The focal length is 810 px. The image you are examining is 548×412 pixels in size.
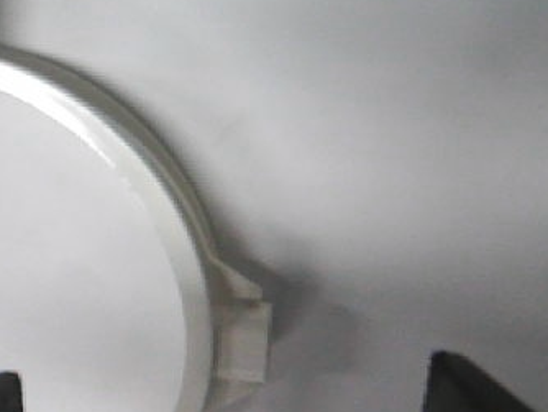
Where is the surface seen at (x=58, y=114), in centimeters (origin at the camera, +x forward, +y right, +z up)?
(16.4, -4.4, 1.9)

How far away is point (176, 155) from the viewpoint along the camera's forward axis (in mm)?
182

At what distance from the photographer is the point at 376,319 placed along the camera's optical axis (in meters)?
0.188

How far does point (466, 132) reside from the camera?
177 millimetres

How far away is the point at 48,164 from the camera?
0.604ft

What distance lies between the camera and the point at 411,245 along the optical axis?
0.601ft

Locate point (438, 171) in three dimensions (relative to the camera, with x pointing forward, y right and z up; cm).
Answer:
(17.9, 3.6, 0.8)

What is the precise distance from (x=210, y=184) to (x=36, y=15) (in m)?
0.054

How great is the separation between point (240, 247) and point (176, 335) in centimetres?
2.7

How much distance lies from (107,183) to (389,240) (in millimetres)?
66

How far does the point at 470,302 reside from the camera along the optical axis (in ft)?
0.608

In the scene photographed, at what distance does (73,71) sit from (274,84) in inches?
1.79

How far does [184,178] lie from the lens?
18.3cm

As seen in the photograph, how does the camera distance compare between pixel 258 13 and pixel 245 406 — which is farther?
pixel 245 406

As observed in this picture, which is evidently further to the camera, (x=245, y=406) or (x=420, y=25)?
(x=245, y=406)

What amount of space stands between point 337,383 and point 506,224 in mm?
53

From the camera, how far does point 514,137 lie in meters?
0.177

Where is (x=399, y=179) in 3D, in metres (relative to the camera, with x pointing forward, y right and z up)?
(0.180, 0.028, 0.006)

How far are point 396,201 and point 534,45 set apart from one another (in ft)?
0.140

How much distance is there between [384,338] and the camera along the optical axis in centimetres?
18.9
